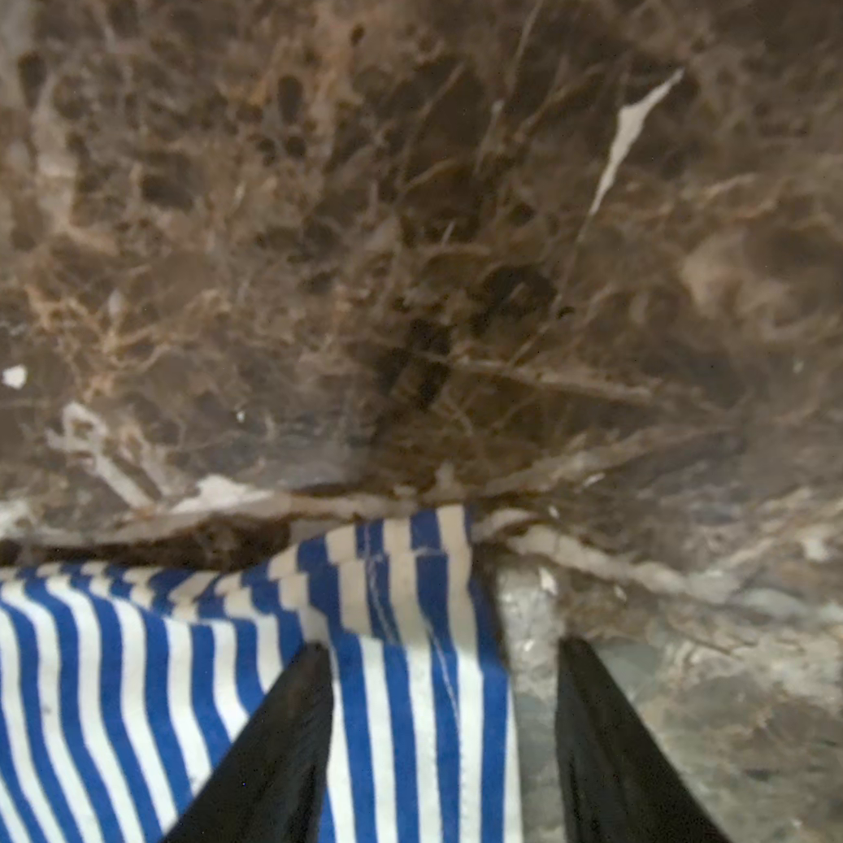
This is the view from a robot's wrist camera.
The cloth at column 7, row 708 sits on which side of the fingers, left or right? left
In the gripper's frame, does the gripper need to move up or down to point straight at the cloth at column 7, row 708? down
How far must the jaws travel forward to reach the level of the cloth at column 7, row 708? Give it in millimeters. 7
